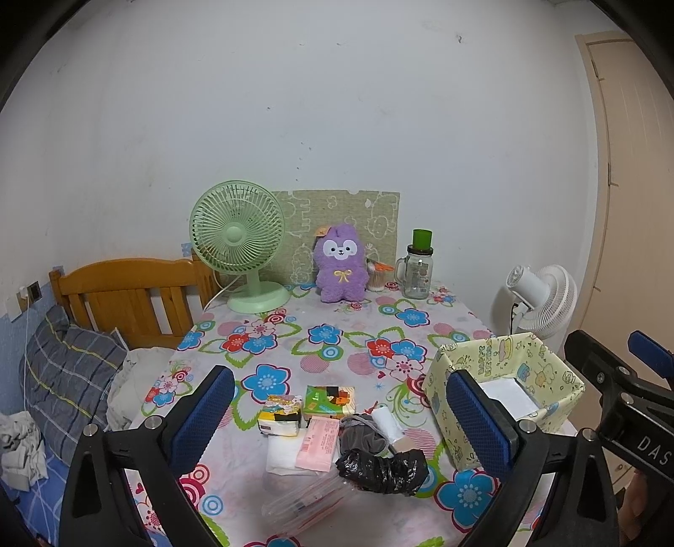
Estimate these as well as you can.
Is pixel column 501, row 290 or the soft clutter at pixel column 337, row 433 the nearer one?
Pretty sure it's the soft clutter at pixel column 337, row 433.
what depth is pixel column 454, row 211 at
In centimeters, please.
Approximately 75.9 cm.
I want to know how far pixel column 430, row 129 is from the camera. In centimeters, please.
That's 64.6 cm.
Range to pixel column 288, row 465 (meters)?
Maybe 0.250 m.
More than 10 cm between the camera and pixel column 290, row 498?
Yes.
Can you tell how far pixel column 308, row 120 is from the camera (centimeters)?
It's about 61.3 cm away.
